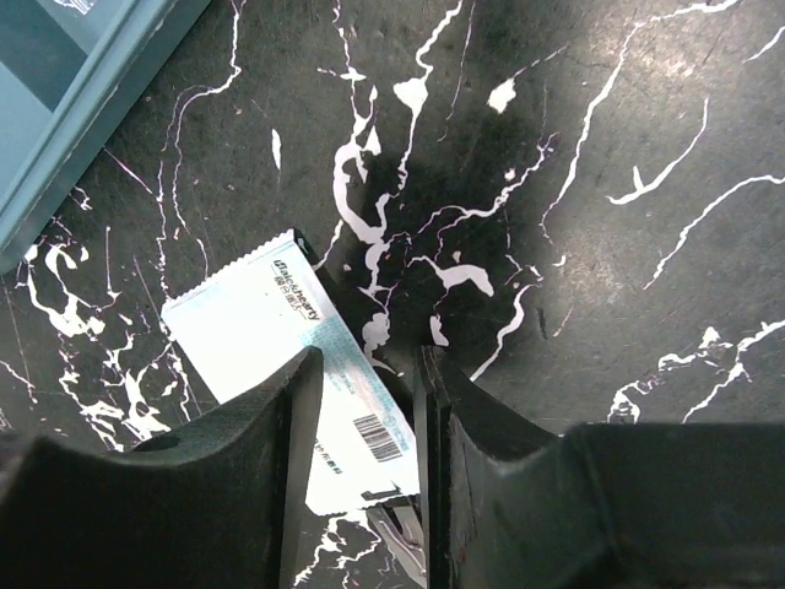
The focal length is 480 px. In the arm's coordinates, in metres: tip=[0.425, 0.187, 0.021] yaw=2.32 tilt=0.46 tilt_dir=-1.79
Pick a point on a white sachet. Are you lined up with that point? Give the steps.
White sachet: at (264, 325)
Going straight down, the gripper lands at: (371, 344)
Gap right in the picture ≈ -0.034 m
Gap up in the picture ≈ 0.004 m
Picture right, in the arm's axes = (cos(yaw), sin(yaw)) = (cos(2.32), sin(2.32)) = (-0.681, 0.732)
Picture up, in the arm's axes = (-sin(yaw), cos(yaw)) = (-0.732, -0.681)
Move = gap right * picture right + gap up * picture up = -0.034 * (-0.681, 0.732) + 0.004 * (-0.732, -0.681) = (0.020, -0.028) m
New position = tip + move = (0.425, 0.187) + (0.020, -0.028) = (0.445, 0.159) m
Length of the move = sqrt(0.020^2 + (-0.028)^2) = 0.034 m
Lined up (within 0.02 m)? 0.034 >= 0.02, so no
